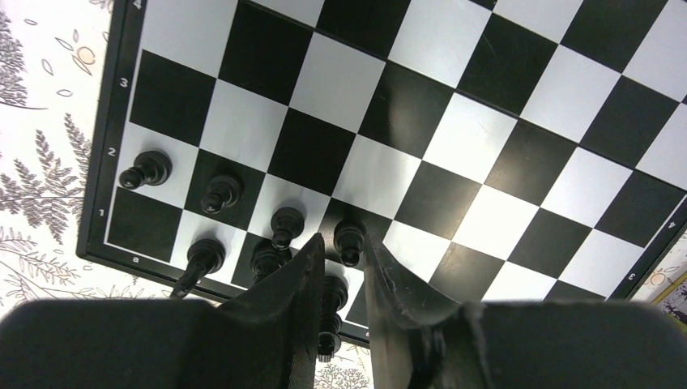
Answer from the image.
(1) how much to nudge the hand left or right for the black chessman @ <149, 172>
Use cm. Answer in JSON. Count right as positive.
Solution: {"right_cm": -8.3}
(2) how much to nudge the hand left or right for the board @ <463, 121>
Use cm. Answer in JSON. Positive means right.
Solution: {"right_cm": 5.2}
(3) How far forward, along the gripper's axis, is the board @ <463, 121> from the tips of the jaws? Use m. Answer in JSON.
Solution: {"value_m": 0.041}
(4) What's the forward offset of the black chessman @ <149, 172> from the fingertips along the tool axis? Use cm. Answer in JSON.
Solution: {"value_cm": 2.1}
